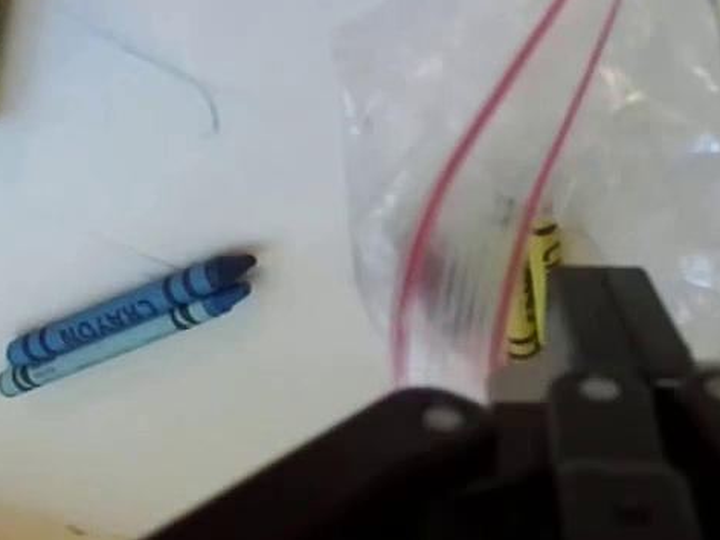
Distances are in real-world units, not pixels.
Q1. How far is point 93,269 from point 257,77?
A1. ~8 cm

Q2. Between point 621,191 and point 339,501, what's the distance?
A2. ~16 cm

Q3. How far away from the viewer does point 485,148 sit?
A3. ~24 cm

